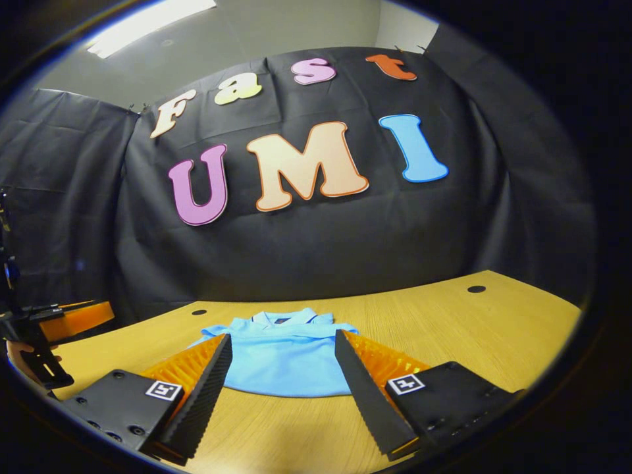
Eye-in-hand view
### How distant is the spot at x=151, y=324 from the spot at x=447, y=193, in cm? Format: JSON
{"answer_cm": 104.4}

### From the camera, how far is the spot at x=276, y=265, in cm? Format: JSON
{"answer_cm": 65.4}

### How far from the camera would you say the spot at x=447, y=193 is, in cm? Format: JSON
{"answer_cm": 58.4}

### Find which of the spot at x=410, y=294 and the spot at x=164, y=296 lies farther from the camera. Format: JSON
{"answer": "spot at x=164, y=296"}

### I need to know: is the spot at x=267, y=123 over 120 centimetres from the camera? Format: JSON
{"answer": false}

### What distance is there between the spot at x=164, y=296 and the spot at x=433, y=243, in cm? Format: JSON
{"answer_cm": 103.6}

